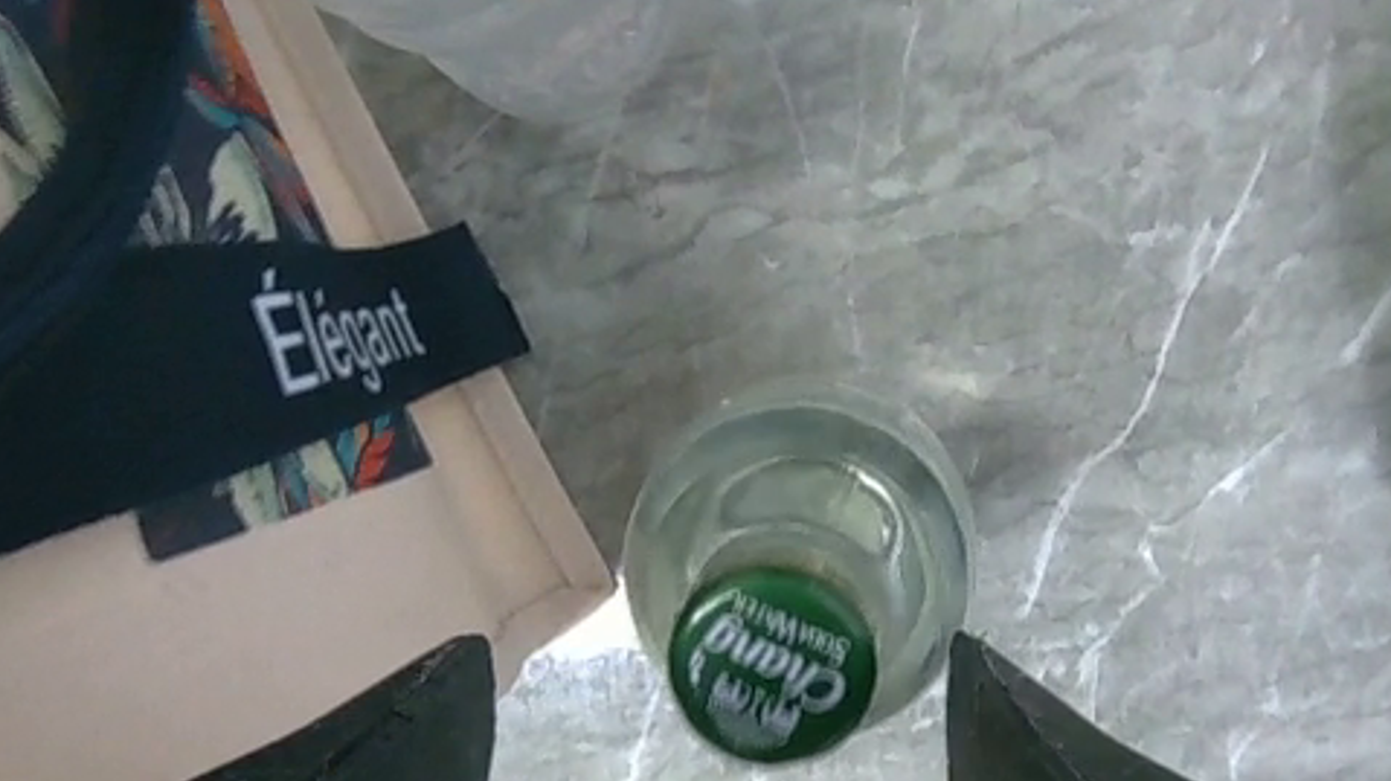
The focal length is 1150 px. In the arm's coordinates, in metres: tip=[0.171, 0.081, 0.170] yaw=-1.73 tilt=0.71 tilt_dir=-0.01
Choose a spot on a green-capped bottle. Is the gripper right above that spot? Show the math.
Green-capped bottle: pixel (788, 558)
Spot straight below the gripper: (713, 667)
Error right in the picture ≈ 0.010 m
Error up in the picture ≈ 0.015 m
Picture right, in the arm's axes = (cos(yaw), sin(yaw)) = (cos(-1.73), sin(-1.73)) = (-0.159, -0.987)
Picture up, in the arm's axes = (-sin(yaw), cos(yaw)) = (0.987, -0.159)
Move = error right × picture right + error up × picture up = 0.010 × (-0.159, -0.987) + 0.015 × (0.987, -0.159) = (0.013, -0.012) m
Target = tip + move = (0.171, 0.081) + (0.013, -0.012) = (0.184, 0.069) m
Distance to move = √(0.013² + (-0.012)²) = 0.018 m
Lined up (within 0.02 m)? 0.018 < 0.02, so yes
